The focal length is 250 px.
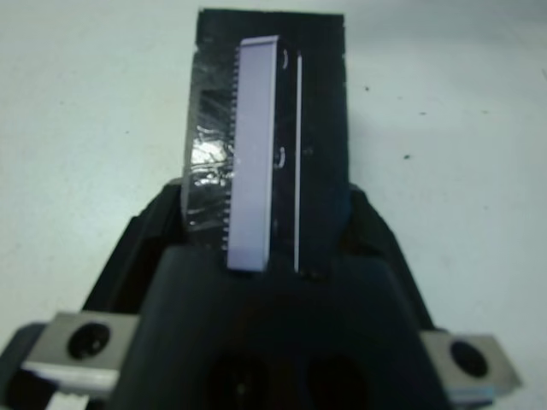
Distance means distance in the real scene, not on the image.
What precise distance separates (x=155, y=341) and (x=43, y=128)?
165mm

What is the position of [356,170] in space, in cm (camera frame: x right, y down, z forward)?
(5.2, -2.0, 13.7)

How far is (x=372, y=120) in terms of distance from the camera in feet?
0.48

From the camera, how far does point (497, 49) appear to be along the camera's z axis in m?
0.16

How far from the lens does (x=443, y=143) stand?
141mm

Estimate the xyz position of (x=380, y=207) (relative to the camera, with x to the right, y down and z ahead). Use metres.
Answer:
(0.062, 0.000, 0.130)

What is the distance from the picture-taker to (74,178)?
135 millimetres

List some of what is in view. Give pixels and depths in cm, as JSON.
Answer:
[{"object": "lid", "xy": [254, 127], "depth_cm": 9.6}]

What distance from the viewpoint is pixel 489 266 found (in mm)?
121

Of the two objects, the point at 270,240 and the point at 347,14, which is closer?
the point at 270,240

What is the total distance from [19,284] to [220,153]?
0.12 metres

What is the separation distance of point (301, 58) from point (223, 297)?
9.8 cm

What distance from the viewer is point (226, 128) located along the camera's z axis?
9.8cm

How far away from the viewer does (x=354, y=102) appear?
149 millimetres

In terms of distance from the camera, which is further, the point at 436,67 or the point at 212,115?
the point at 436,67

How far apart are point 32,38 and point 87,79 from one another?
6.3cm

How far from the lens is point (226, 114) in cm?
9.9
